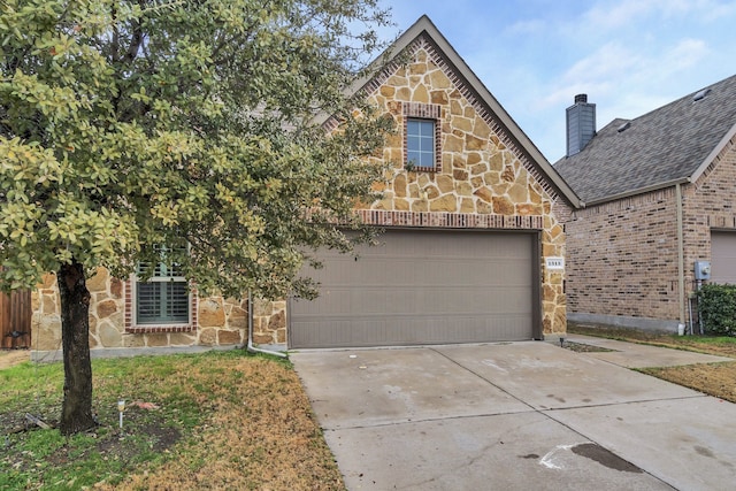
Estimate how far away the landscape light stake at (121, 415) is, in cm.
462.9
